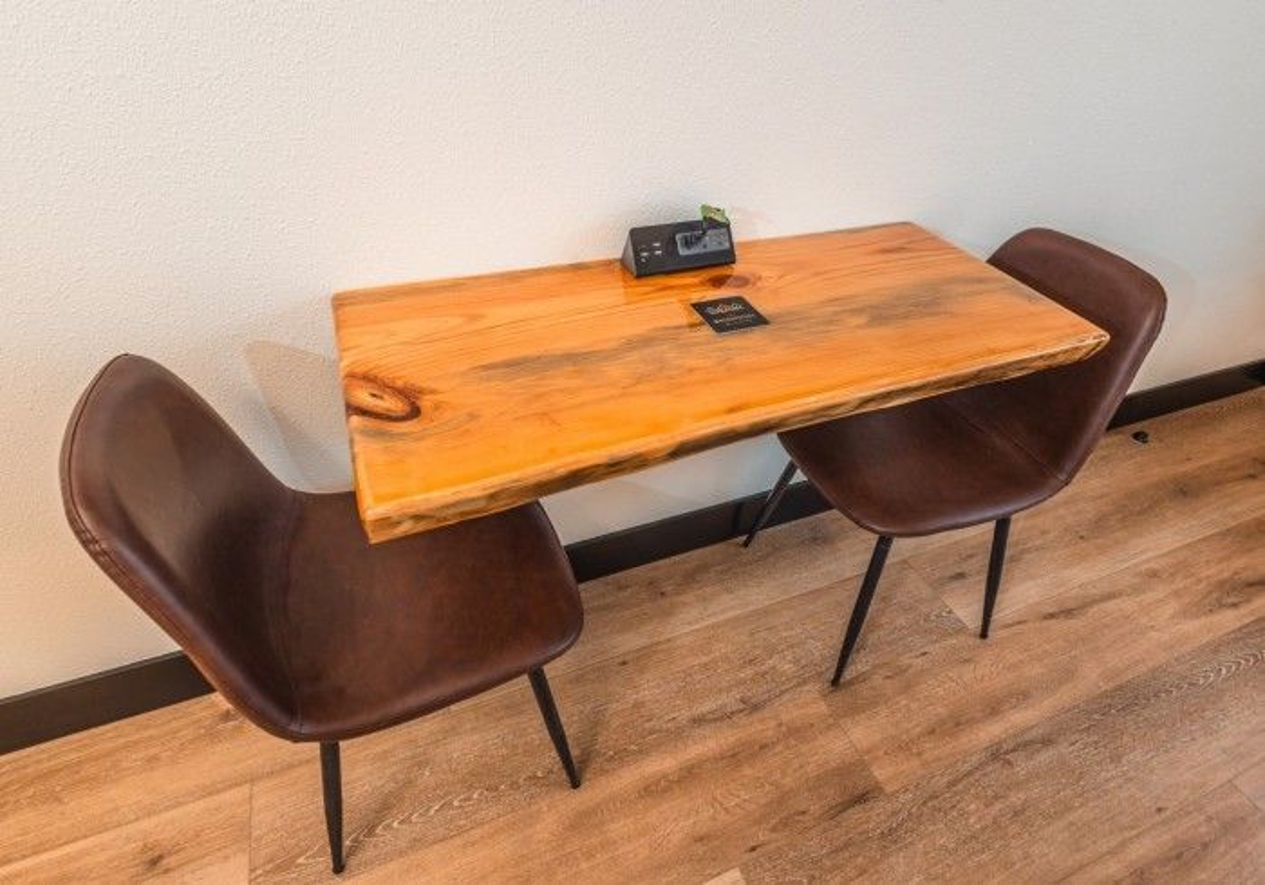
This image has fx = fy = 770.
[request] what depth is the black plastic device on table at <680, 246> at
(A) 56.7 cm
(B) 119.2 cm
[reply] B
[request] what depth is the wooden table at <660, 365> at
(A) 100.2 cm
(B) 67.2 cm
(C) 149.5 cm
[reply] A
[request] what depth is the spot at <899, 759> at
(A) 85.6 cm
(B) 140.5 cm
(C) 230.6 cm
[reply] B
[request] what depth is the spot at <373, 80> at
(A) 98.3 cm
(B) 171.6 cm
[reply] A
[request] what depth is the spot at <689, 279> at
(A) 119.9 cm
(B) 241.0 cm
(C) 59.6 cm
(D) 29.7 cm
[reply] A
